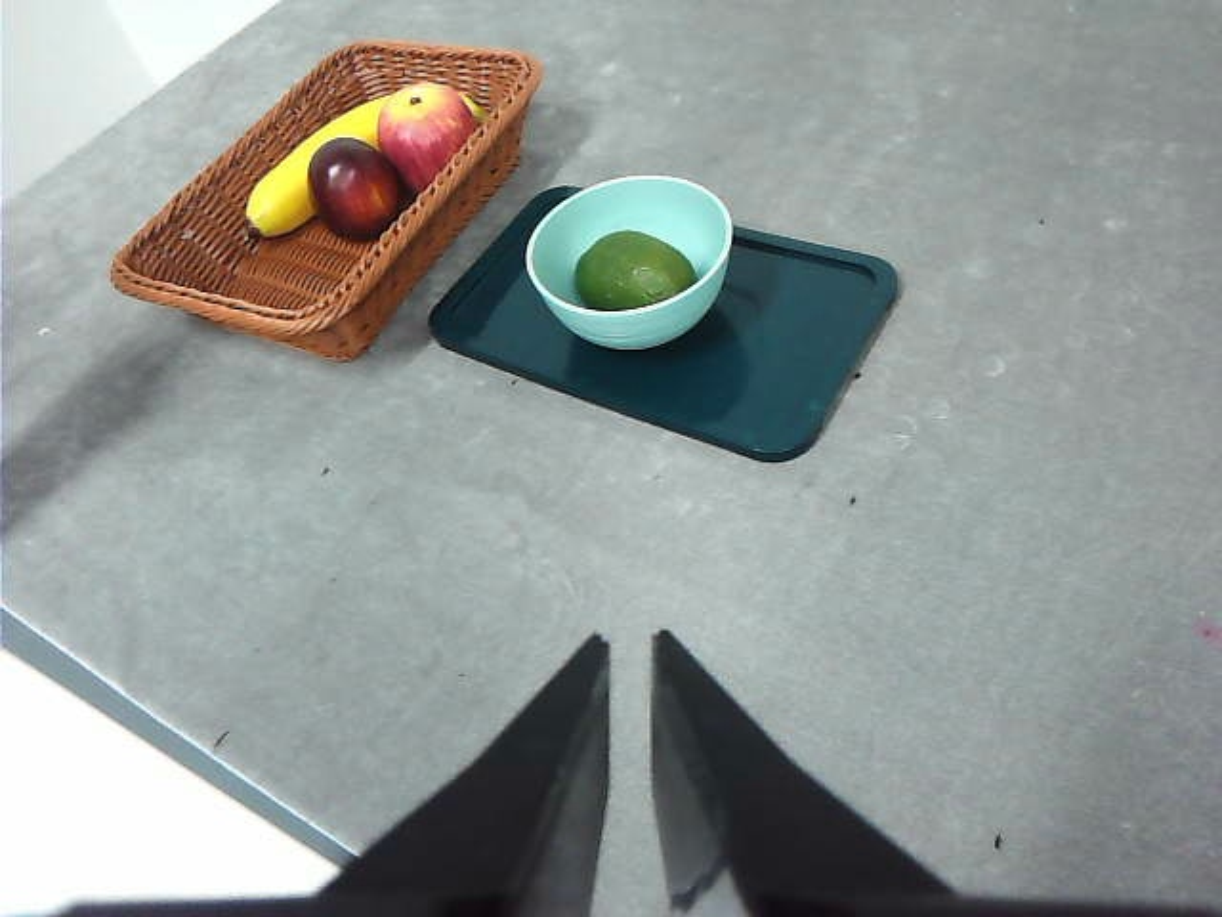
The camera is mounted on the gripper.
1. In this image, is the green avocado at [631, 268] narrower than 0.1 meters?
yep
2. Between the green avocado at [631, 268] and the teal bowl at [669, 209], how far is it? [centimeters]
5.7 centimeters
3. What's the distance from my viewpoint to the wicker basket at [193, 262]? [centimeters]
59.6 centimeters
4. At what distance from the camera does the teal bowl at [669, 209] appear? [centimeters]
52.0 centimeters
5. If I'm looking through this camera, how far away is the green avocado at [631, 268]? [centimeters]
49.0 centimeters
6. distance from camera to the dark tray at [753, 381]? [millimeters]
489 millimeters
